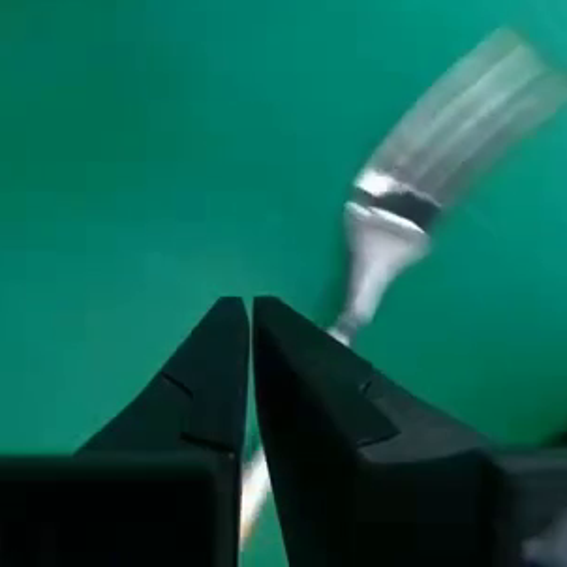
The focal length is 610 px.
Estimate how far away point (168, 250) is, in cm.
15.1
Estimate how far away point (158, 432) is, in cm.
6.2
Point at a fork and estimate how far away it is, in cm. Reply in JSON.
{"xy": [432, 173], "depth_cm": 15.4}
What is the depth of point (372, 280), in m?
0.159
